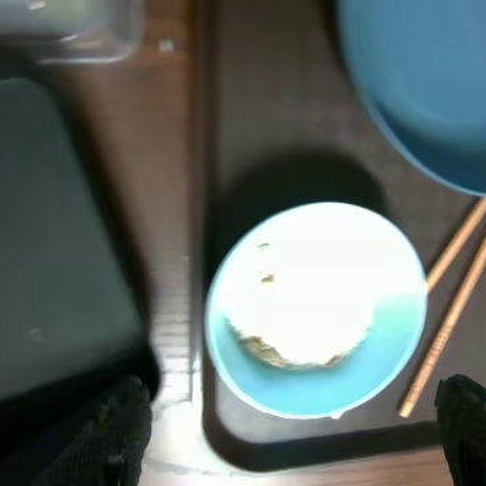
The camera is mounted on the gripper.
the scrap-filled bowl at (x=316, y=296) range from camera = 10.4 in
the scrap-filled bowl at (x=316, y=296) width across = 4.8 in
